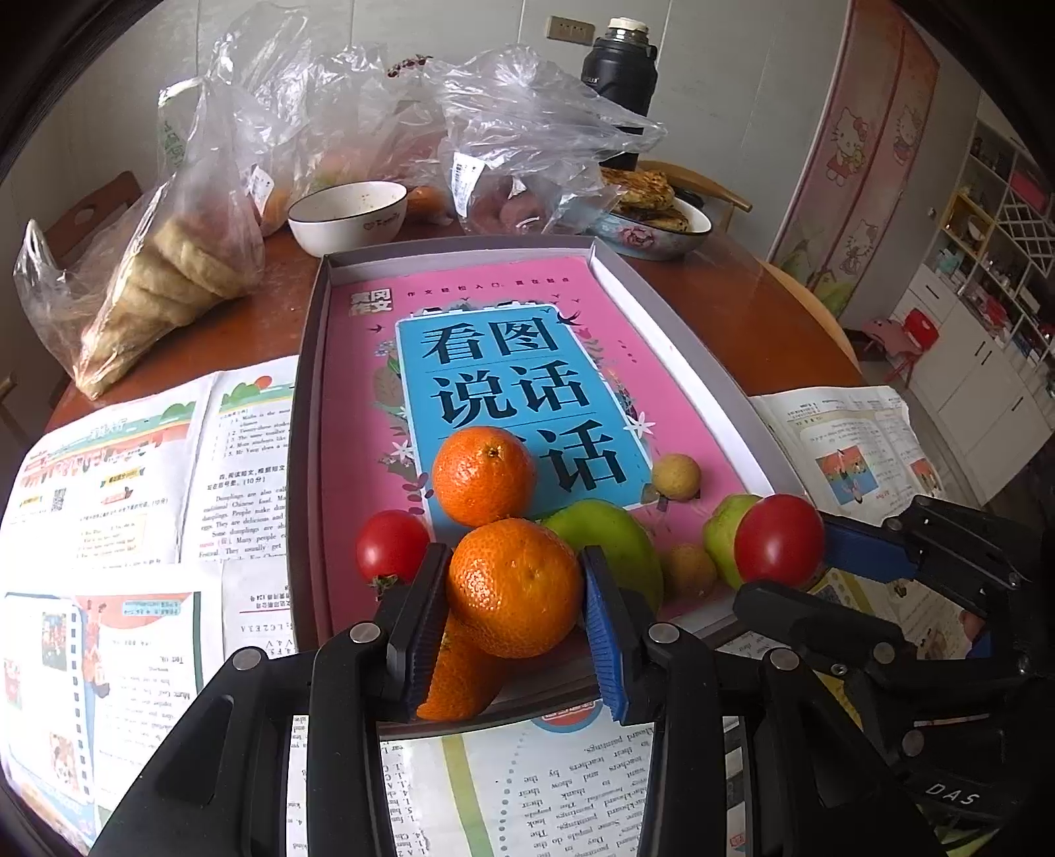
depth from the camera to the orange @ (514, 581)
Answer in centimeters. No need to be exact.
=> 10
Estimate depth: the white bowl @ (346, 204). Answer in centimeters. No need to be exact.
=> 34
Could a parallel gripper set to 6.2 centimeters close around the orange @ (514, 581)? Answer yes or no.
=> yes
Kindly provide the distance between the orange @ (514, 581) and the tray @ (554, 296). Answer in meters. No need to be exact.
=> 0.25
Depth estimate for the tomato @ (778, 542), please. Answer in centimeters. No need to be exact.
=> 10
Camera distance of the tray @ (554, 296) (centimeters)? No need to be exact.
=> 29
